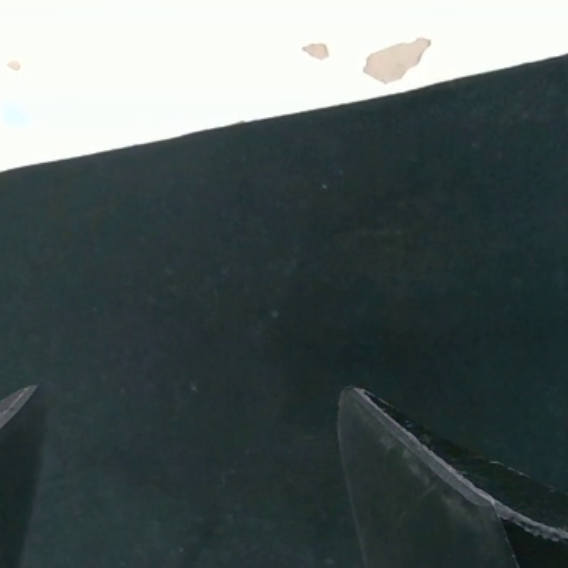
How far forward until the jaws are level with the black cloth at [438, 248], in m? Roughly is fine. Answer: 0.05 m in the pointing direction.
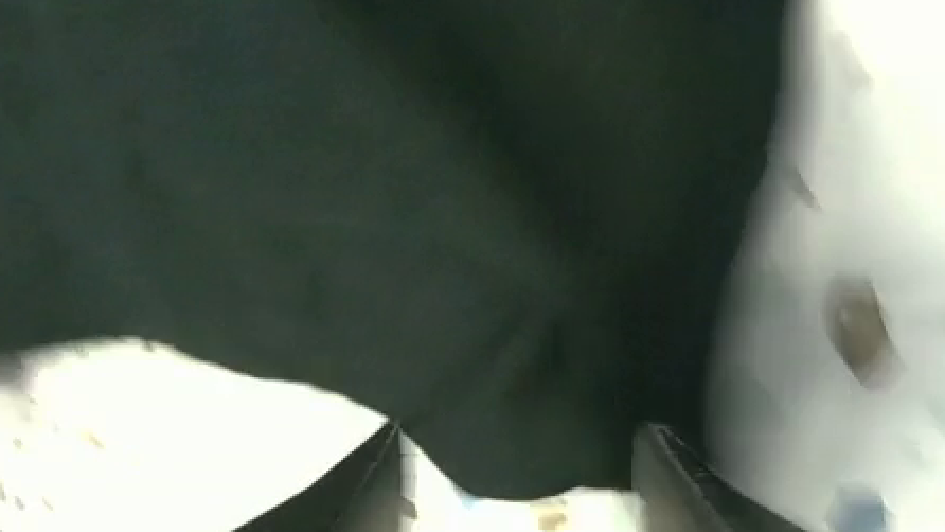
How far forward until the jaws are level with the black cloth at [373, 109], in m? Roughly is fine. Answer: 0.08 m in the pointing direction.
